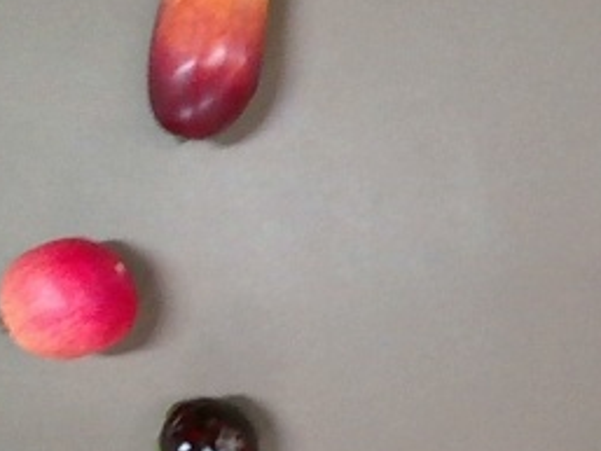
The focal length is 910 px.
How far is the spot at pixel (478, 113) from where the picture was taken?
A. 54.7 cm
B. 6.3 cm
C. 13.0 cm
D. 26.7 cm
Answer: A
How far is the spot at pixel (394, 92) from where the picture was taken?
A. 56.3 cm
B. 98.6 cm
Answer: A
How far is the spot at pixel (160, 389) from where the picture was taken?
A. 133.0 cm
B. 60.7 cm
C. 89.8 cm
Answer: B
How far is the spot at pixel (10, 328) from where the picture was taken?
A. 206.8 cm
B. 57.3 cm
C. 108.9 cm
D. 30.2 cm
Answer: B
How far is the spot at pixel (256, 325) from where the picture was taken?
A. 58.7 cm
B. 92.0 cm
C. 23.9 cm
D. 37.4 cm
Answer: A
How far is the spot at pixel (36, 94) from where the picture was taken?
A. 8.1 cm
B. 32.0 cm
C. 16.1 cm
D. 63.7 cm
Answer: D
